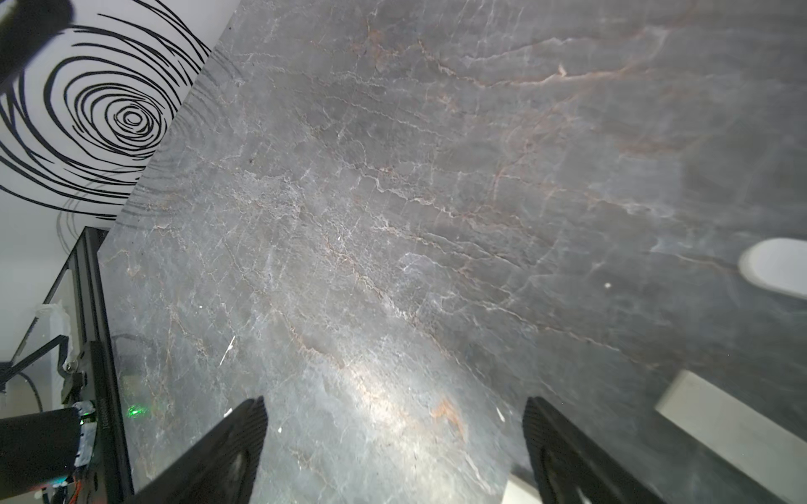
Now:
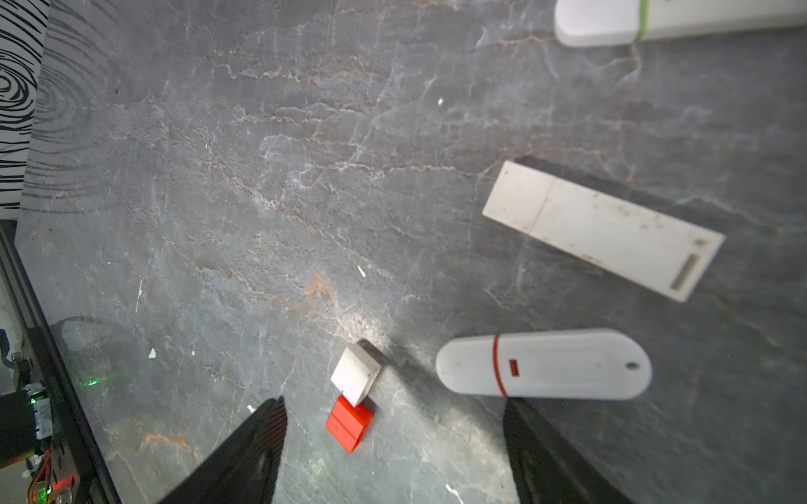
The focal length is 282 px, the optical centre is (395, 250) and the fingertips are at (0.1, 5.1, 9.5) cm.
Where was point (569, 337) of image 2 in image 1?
out of view
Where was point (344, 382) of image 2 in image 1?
out of view
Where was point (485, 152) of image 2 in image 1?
[655, 347]
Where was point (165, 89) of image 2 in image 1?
[304, 176]
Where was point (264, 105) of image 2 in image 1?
[411, 224]
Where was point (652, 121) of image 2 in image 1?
out of view
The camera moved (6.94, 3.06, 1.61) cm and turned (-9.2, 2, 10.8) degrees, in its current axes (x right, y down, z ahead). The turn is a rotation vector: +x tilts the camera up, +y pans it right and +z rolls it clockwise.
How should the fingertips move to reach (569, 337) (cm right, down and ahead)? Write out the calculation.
In image 1: out of view, so can't triangulate
Depth ≈ 8.3 cm
Right of the camera ≈ 5.1 cm
Down from the camera ≈ 2.4 cm
From the fingertips = (right, down, depth) - fingertips = (5.1, 2.4, 8.3) - (0.1, 5.1, 9.5) = (5.0, -2.7, -1.2) cm
Between the fingers? no
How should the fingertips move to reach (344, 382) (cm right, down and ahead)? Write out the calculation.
In image 1: out of view, so can't triangulate
Depth ≈ 12.1 cm
Right of the camera ≈ -2.2 cm
Down from the camera ≈ 5.3 cm
From the fingertips = (right, down, depth) - fingertips = (-2.2, 5.3, 12.1) - (0.1, 5.1, 9.5) = (-2.3, 0.2, 2.6) cm
Between the fingers? no
